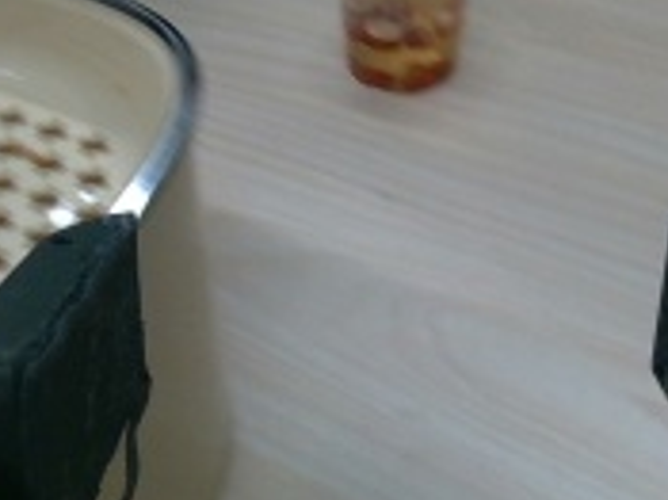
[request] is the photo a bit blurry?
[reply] yes, it looks pretty blurry.
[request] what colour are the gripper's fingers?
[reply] they're a very dark, blackish green.
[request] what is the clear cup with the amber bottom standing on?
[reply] it's standing on a pale wood-grain surface.
[request] Which one's nearer, the spot at x=185, y=66 or the spot at x=421, y=200?
[reply] spot at x=185, y=66
